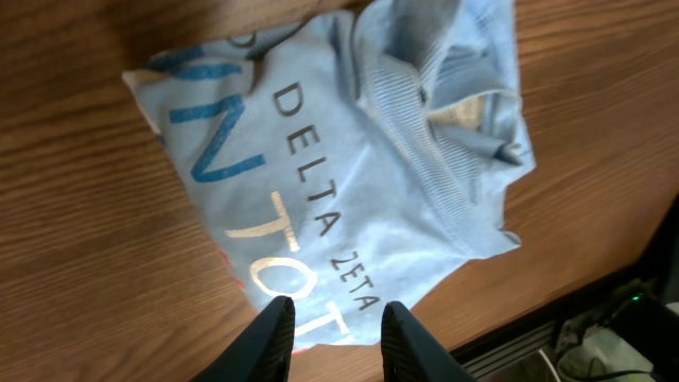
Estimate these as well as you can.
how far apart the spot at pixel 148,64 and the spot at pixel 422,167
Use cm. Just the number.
13.6
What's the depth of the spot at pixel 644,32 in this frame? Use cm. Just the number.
25.1
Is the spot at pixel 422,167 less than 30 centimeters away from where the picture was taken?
yes
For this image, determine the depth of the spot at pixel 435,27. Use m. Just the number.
0.151
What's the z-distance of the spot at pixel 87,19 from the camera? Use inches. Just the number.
5.6
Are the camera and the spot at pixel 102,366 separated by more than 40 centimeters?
no
